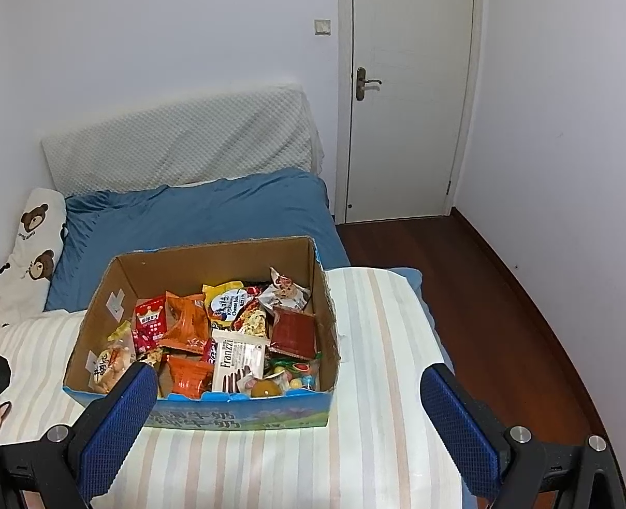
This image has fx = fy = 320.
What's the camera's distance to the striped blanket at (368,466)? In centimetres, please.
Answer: About 34.3 centimetres from the camera.
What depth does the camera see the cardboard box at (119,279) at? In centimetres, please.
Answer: Approximately 49.7 centimetres.
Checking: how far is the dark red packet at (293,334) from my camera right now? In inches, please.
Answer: It's 18.4 inches away.
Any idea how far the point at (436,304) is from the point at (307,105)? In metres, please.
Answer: roughly 1.286 metres
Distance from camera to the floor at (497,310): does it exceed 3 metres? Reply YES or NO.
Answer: NO.
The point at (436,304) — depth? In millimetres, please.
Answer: Maybe 1715 millimetres.
